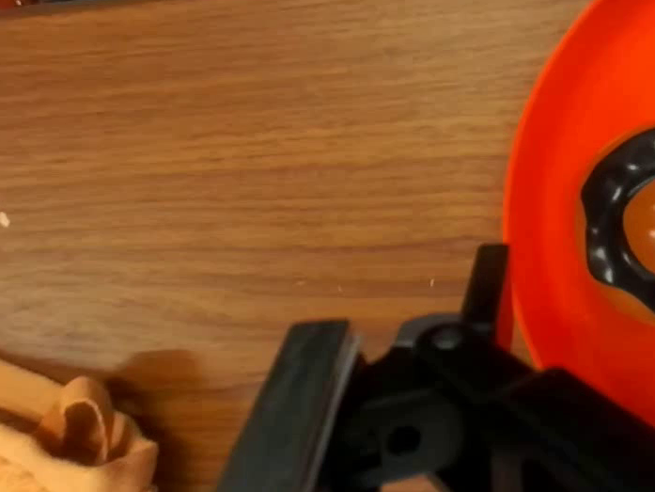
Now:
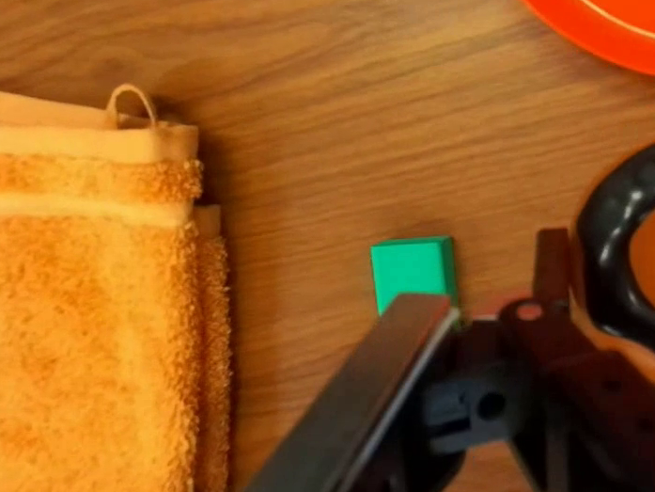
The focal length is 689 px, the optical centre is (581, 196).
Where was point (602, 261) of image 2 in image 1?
moved
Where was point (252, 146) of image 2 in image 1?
[218, 457]
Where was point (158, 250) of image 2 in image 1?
out of view
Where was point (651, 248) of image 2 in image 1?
moved
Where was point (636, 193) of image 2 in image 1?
moved
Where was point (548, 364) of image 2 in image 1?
on the gripper
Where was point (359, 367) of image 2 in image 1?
on the gripper
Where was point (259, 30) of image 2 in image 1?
[247, 334]
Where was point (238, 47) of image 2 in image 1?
[219, 347]
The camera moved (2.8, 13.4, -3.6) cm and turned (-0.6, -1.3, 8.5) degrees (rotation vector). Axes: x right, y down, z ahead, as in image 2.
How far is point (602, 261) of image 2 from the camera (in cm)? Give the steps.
Match in image 1: it moved, so can't triangulate
Depth by eye ≈ 16.1 cm
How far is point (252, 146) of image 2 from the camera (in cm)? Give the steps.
Match in image 1: (218, 457)
Lens distortion: small
Without the rotation = (218, 457) rotated by (0.6, 1.3, -8.5) degrees = (280, 495)
Disparity in y = 495 - 146 = 349 px
Pixels from centre = 495 - 196 = 299 px
Depth = (focal length · move down - pixels from centre · move ahead) / disparity = (689 · 13.4 - 299 · (-3.6)) / 349 = (9232.6 - (-1076.4)) / 349 = 10309 / 349 = 29.5 cm
